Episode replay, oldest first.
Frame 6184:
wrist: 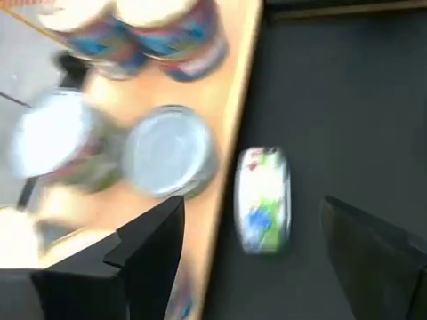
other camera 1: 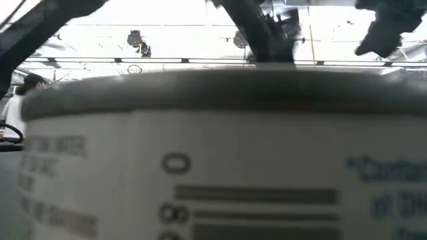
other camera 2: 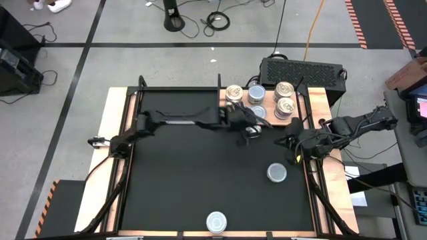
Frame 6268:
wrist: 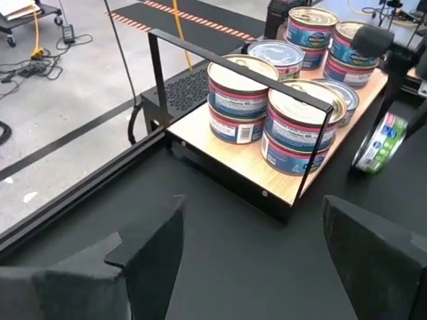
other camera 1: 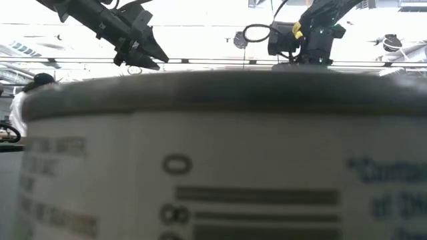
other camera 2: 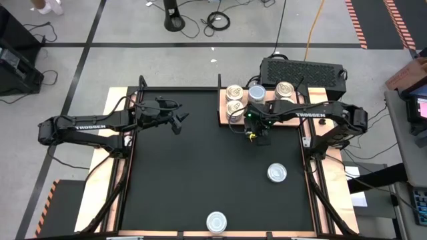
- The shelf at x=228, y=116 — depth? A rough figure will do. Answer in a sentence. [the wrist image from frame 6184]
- Looking through the camera, the shelf at x=228, y=116 is about 11 inches away.
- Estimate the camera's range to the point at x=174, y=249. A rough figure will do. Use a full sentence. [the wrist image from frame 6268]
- The camera's distance to the point at x=174, y=249 comes out to 4 inches.
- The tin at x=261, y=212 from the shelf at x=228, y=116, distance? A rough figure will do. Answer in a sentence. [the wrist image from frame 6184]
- The shelf at x=228, y=116 lies at a distance from the tin at x=261, y=212 of about 4 inches.
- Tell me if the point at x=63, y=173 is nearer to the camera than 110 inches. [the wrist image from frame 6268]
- yes
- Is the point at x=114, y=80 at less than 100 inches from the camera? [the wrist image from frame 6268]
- yes
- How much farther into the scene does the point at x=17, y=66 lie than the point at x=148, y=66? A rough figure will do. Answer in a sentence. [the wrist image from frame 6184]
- Behind the point at x=148, y=66, at a greater camera distance, sits the point at x=17, y=66, by 63 inches.
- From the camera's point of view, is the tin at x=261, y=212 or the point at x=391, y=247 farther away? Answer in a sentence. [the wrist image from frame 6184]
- Looking at the point at x=391, y=247 and the tin at x=261, y=212, the one further back is the tin at x=261, y=212.
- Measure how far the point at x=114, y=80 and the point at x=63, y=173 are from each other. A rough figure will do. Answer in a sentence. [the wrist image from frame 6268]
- The actual distance between the point at x=114, y=80 and the point at x=63, y=173 is close to 35 inches.
